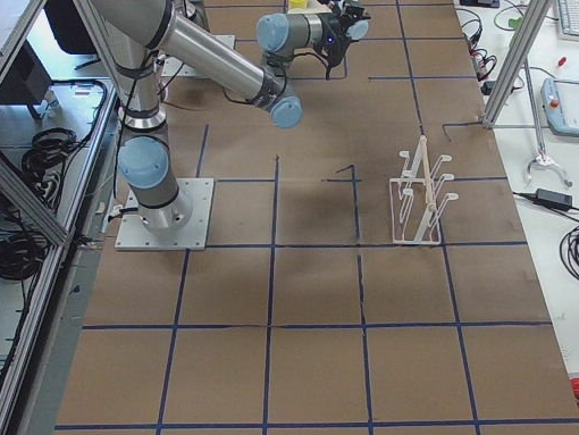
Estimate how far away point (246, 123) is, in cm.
142.7
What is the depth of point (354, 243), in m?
1.183
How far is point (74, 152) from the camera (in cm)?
225.6
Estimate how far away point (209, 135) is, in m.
1.397
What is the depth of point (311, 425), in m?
0.945
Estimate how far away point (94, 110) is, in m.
2.410
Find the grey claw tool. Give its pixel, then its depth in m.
(542, 156), 1.418 m
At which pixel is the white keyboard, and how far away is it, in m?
(577, 23), 1.765 m
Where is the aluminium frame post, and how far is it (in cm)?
(530, 22), 110.4 cm
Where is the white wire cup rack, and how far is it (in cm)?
(417, 202), 124.4 cm
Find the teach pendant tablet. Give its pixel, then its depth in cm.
(575, 109), 151.6 cm
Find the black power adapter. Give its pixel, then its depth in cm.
(556, 199), 132.7 cm
